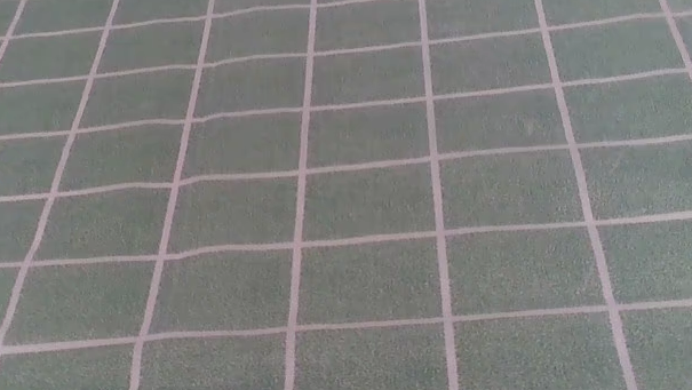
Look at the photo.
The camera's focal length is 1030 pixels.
**Question:** From where this photo was taken, how far away is the spot at pixel (x=187, y=15)?
**Answer:** 48.7 cm

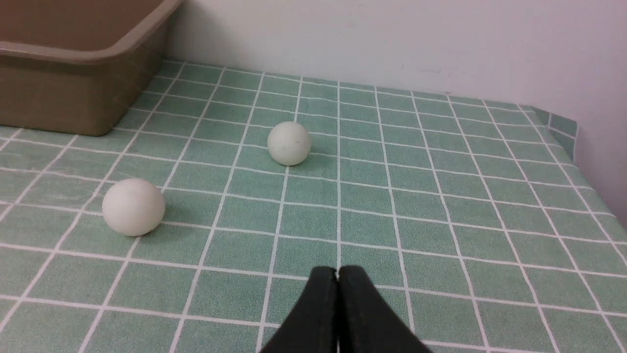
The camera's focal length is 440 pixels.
**Question:** From where this photo was taken, how far away is the box at (x=73, y=83)?
**Answer:** 35.9 cm

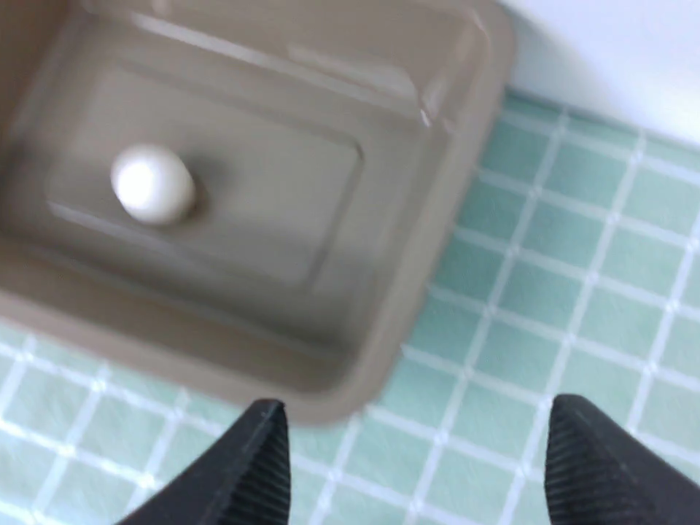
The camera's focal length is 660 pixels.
**Question:** From where this photo was taken, how far away is the spot at pixel (x=133, y=433)?
**Answer:** 38.2 cm

